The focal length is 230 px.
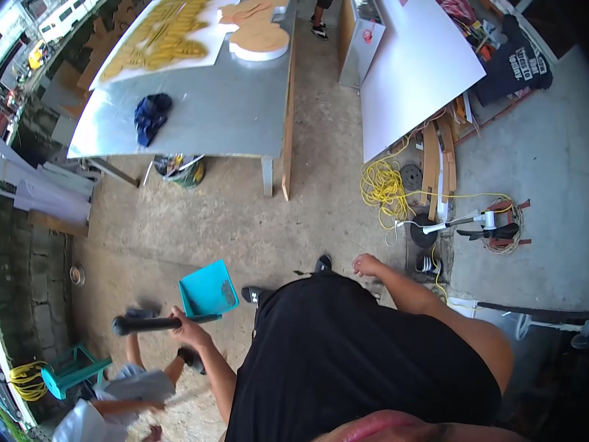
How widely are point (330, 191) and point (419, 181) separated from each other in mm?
812

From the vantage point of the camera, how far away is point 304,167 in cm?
170.1

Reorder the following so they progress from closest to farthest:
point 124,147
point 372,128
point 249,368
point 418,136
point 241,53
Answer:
point 249,368 → point 124,147 → point 241,53 → point 418,136 → point 372,128

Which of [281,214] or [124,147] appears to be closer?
[124,147]

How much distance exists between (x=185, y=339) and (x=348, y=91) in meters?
2.19

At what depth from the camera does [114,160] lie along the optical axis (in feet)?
5.06

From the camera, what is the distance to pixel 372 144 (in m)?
1.60

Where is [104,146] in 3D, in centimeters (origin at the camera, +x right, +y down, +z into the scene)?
(-97.0, -39.0, 81.1)

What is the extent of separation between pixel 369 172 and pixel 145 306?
2.01m

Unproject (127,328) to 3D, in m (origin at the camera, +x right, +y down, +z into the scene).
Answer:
(-0.288, 0.191, 0.282)

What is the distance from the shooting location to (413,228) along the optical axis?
1.66 meters

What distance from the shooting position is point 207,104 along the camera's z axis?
869 mm

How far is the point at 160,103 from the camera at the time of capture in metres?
0.78

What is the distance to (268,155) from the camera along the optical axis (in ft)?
2.78

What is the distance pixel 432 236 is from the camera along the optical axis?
5.373 feet

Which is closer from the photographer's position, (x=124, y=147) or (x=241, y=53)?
(x=124, y=147)

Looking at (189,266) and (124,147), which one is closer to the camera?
(124,147)

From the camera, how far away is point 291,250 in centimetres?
155.6

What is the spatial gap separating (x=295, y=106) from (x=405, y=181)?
1.14 metres

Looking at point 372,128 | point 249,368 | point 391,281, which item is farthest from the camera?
point 372,128

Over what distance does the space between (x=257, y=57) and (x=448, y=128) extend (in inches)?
57.75

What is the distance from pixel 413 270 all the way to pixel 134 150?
195.6cm

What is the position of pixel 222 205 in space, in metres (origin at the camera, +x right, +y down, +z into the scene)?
(-0.507, -0.107, 1.544)
